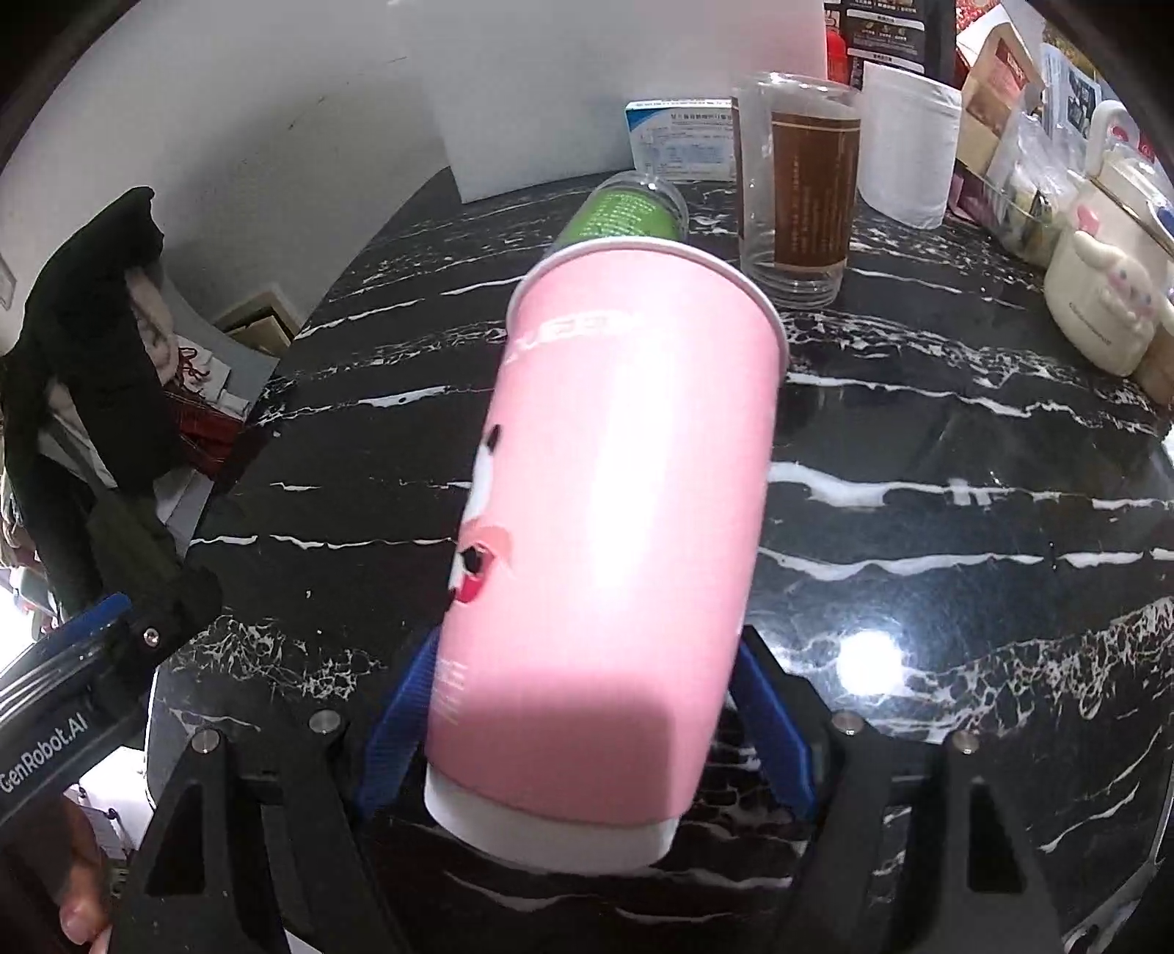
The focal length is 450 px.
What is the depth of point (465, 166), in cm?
33.3
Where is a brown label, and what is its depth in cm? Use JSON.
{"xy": [817, 153], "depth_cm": 12.2}
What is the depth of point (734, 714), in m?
0.120
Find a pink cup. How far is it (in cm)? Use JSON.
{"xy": [613, 518], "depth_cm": 8.1}
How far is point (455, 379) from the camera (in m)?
0.220
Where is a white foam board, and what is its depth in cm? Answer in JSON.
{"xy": [544, 130], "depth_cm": 30.2}
